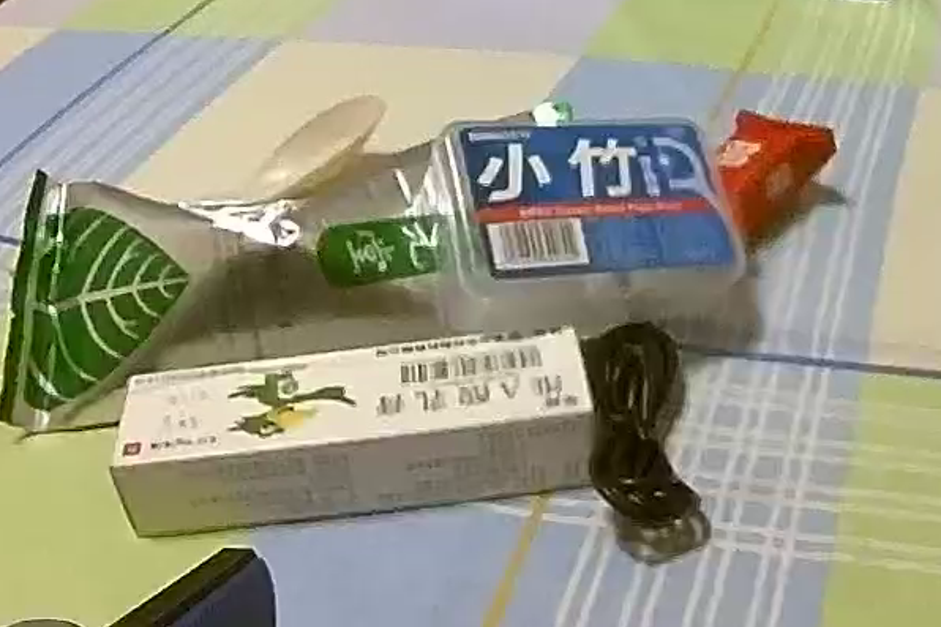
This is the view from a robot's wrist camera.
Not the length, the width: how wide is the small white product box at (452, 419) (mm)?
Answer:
approximately 43 mm
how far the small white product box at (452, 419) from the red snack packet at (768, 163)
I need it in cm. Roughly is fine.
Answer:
approximately 14 cm
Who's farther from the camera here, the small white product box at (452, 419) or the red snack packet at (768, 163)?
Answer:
the red snack packet
